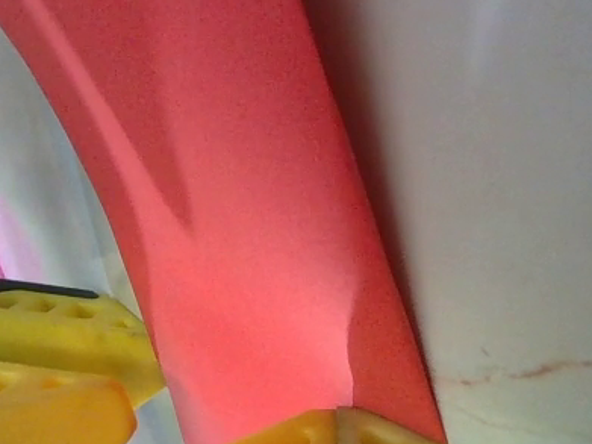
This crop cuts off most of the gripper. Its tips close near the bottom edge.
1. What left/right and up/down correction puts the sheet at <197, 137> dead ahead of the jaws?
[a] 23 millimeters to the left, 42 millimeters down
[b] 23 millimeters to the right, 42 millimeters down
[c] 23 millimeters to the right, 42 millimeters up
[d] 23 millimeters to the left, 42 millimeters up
d
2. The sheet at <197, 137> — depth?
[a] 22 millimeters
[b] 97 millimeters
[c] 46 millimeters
b
